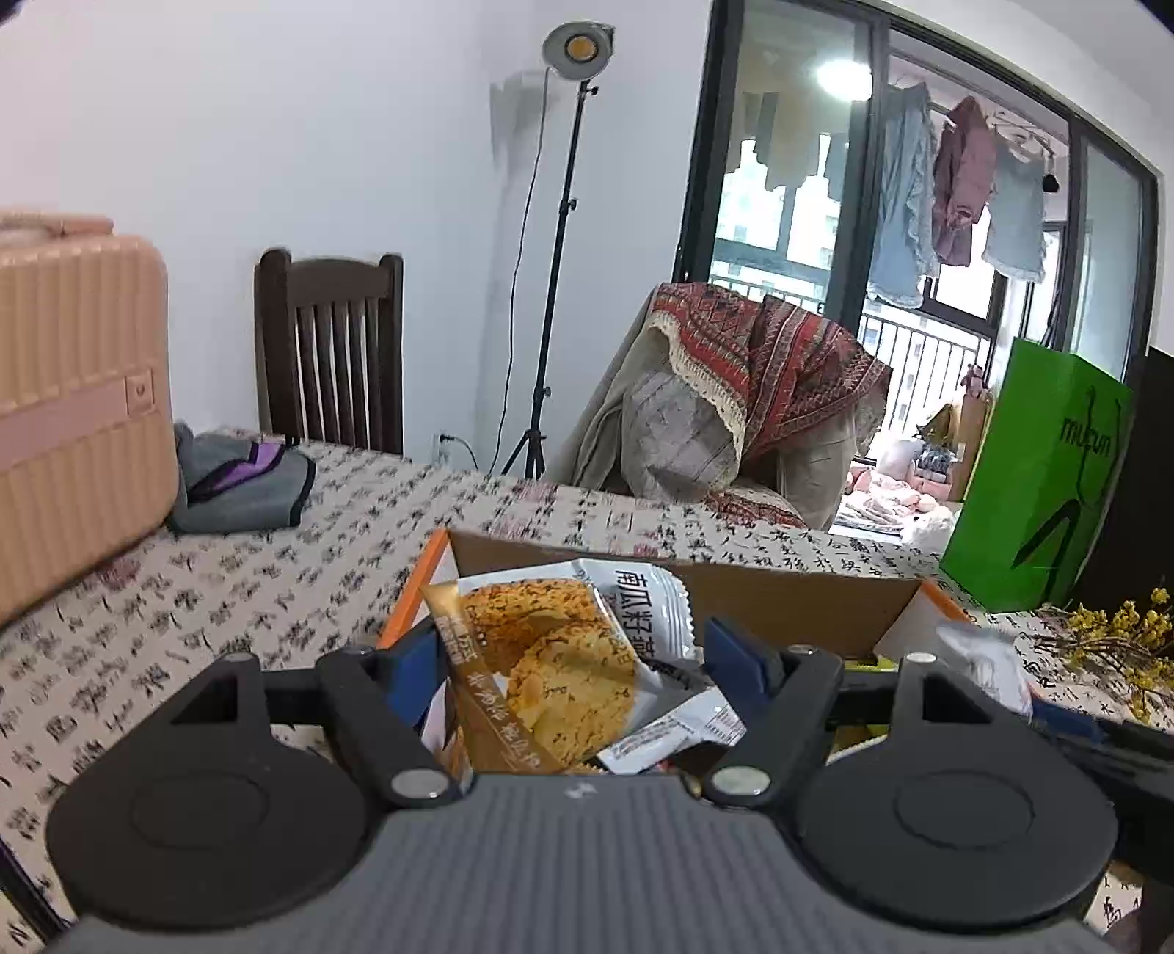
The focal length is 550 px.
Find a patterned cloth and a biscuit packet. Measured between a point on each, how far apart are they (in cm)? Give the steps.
Patterned cloth: at (165, 591), depth ≈ 29.2 cm
Biscuit packet: at (548, 677), depth ≈ 12.6 cm
Difference across the image ≈ 27.9 cm
Depth difference = 29.2 - 12.6 = 16.6 cm
Straight-line distance = √(difference across the image² + depth difference²) = √(27.9² + 16.6²) = 32.5 cm
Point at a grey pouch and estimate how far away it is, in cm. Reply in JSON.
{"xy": [234, 481], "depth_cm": 42.3}
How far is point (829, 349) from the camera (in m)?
0.969
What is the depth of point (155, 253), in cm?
27.5
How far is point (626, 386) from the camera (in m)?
1.095
